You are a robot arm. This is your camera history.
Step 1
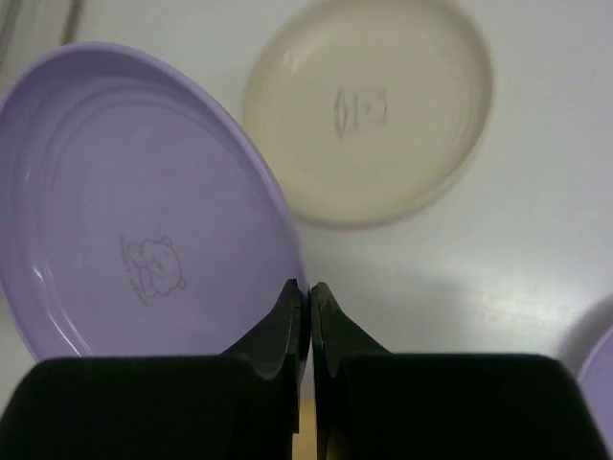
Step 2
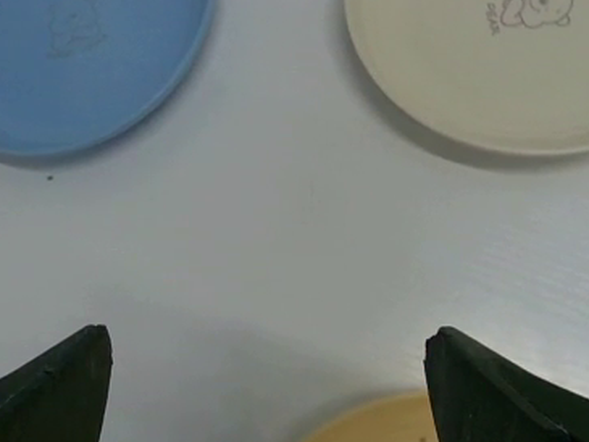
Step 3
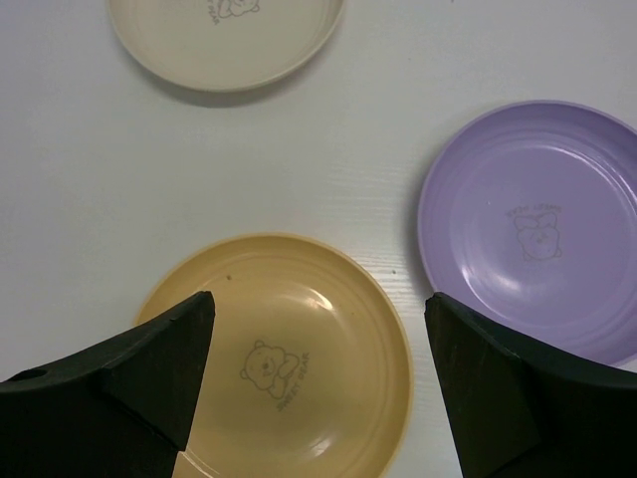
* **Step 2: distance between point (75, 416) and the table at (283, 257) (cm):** 22.2
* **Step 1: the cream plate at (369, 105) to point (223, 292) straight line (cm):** 20.5
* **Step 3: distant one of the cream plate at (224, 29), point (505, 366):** cream plate at (224, 29)
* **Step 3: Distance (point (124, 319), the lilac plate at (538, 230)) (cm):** 32.1
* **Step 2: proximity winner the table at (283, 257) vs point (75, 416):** point (75, 416)
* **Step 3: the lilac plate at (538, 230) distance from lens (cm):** 29.7
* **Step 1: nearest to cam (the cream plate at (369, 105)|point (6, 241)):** point (6, 241)
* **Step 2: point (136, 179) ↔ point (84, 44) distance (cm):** 10.0
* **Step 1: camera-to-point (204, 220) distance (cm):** 17.2
